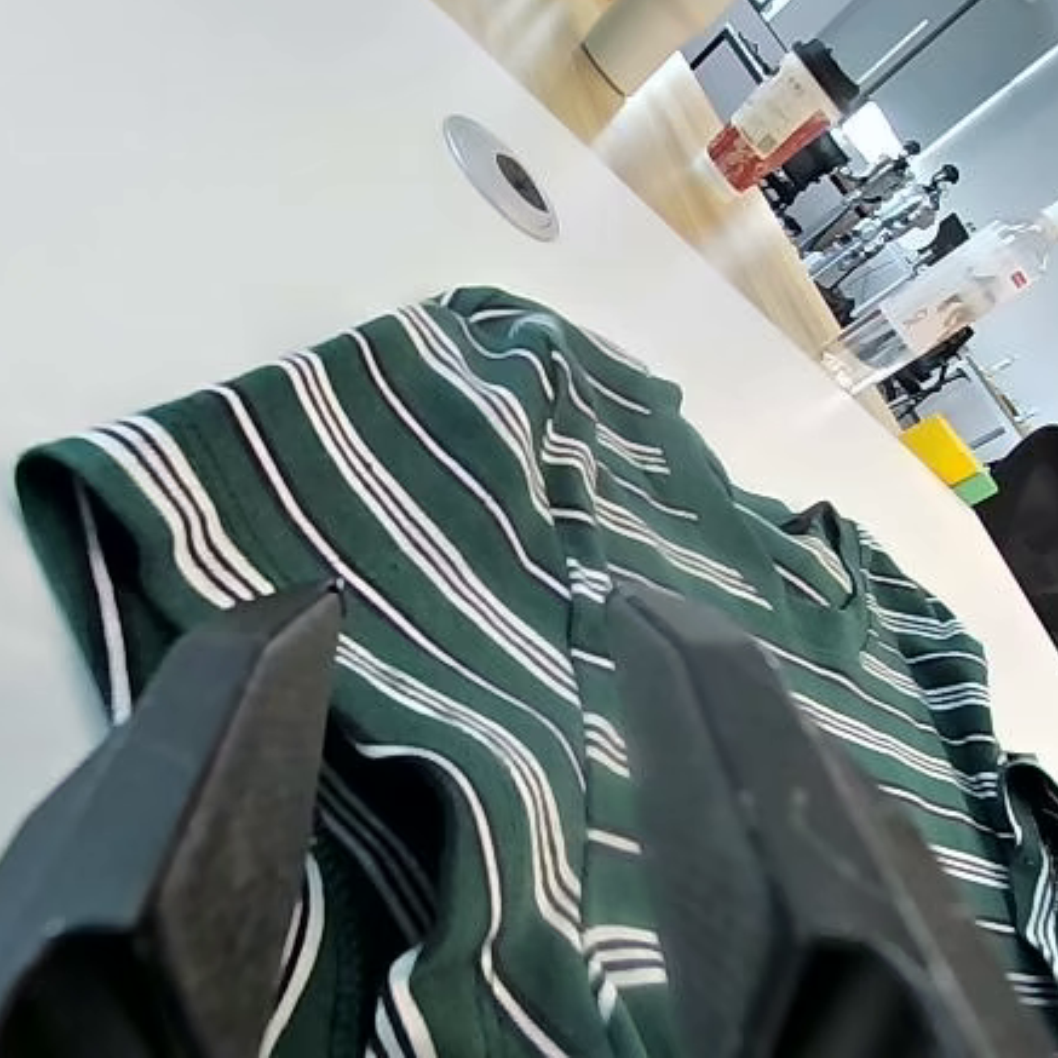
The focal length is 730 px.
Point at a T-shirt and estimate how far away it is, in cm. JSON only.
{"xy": [468, 458], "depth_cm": 17.0}
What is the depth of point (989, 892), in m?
0.257
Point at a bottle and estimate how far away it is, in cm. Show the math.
Location: (1001, 260)
Endpoints: (935, 265), (972, 321)
Span in pixels = √((972 − 935)² + (321 − 265)²) = 67 px
Real span ≈ 5.6 cm
Distance from the camera = focal length × real span / span in pixels = 730 × 5.6 / 67 = 61.0 cm
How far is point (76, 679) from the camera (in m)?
0.099
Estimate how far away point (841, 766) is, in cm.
6.1
